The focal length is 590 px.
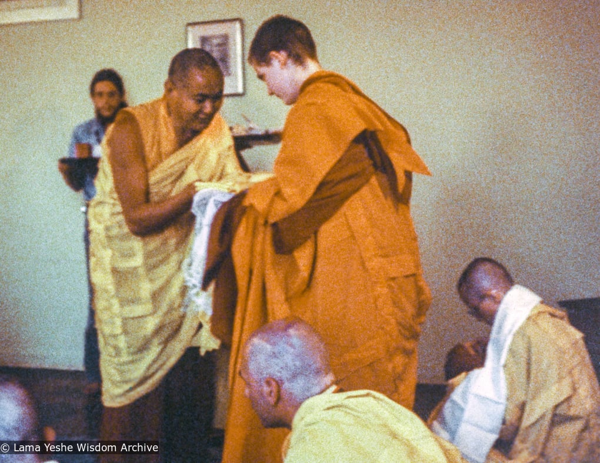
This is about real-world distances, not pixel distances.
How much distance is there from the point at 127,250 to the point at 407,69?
2.07m

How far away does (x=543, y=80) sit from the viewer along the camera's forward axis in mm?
3387

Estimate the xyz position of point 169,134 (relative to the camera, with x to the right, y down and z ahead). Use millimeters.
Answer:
(-540, -401, 2418)

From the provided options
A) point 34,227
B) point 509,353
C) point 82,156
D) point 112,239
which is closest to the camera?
point 509,353

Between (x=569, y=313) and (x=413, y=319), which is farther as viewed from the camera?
(x=569, y=313)

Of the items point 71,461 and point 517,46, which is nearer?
point 71,461

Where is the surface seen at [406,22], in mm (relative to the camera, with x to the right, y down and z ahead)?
(637, -1257, 3518)

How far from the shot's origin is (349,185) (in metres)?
1.86

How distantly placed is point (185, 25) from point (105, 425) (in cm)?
257

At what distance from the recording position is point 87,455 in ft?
8.84

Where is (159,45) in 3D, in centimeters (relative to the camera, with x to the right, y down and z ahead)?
(-93, -123, 387)

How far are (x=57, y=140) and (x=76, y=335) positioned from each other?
1.37 meters

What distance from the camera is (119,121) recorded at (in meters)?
2.34

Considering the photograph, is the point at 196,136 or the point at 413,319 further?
the point at 196,136

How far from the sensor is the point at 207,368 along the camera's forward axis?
103 inches

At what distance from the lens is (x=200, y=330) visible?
2.46 meters

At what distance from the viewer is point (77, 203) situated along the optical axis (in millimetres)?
4121

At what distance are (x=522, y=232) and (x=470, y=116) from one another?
75cm

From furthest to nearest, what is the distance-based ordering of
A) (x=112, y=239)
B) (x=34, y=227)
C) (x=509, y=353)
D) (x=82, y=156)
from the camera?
(x=34, y=227)
(x=82, y=156)
(x=112, y=239)
(x=509, y=353)

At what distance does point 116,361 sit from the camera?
239 cm

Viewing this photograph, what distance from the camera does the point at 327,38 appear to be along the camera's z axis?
11.9 feet

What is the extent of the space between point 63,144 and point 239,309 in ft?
9.03

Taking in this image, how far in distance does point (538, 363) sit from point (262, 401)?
0.97 meters
